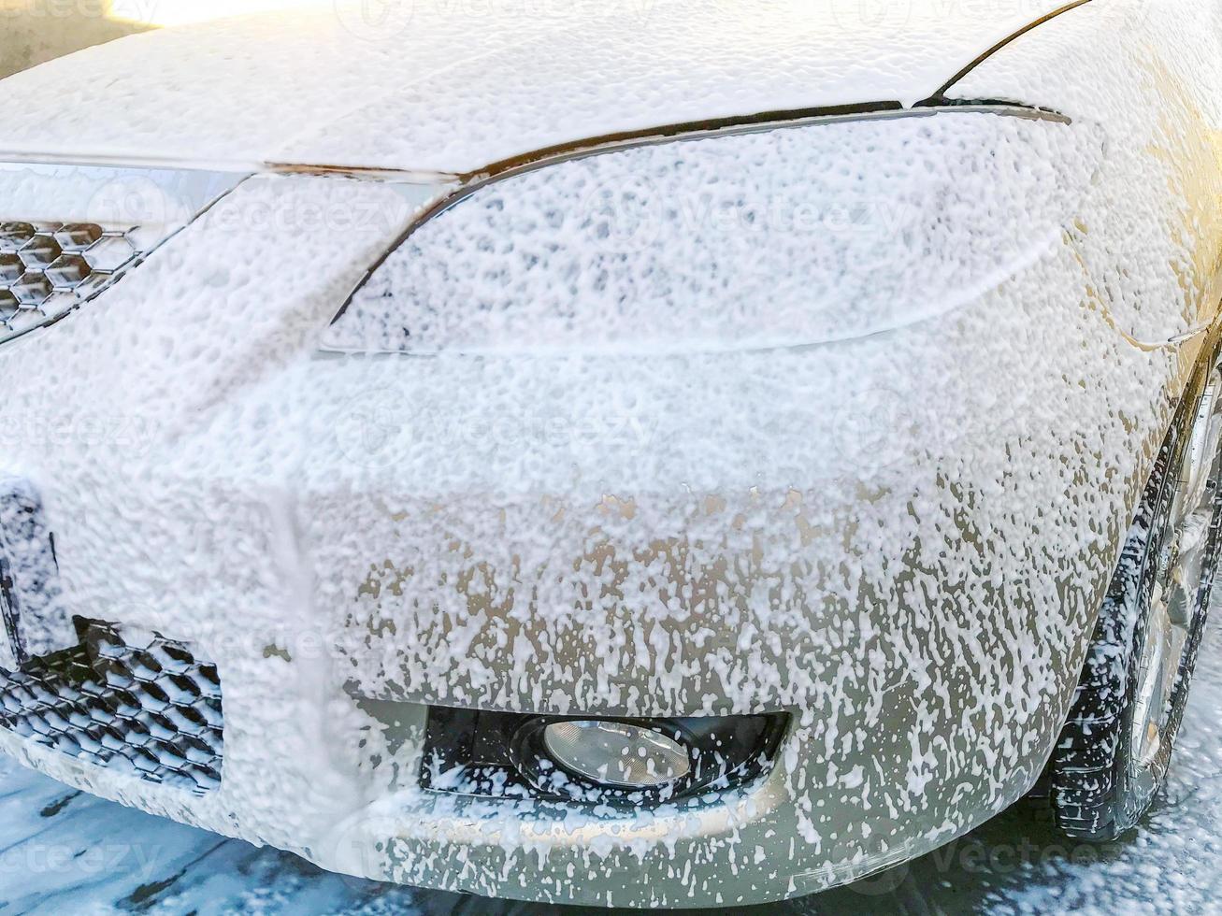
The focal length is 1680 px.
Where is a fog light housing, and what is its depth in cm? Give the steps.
Position in the image: (593, 756)
Edges: (421, 760), (776, 752)
Span in pixels = √((776 − 421)² + (760 − 752)²) = 355 px
True span ≈ 26.9 cm
Distance = focal length × true span / span in pixels = 1680 × 26.9 / 355 = 127.3 cm
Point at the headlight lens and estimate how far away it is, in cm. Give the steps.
Position in the image: (735, 237)
Edges: (343, 310), (1089, 176)
Span in pixels = √((1089 − 343)² + (310 − 176)²) = 758 px
True span ≈ 56.3 cm
Distance = focal length × true span / span in pixels = 1680 × 56.3 / 758 = 124.8 cm
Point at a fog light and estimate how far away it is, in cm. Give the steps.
Position in the image: (616, 752)
Edges: (542, 739), (691, 767)
Span in pixels = √((691 − 542)² + (767 − 739)²) = 152 px
True span ≈ 11.4 cm
Distance = focal length × true span / span in pixels = 1680 × 11.4 / 152 = 126.0 cm
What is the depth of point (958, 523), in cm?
120.8
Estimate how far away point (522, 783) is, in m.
1.28
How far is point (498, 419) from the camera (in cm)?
119.5
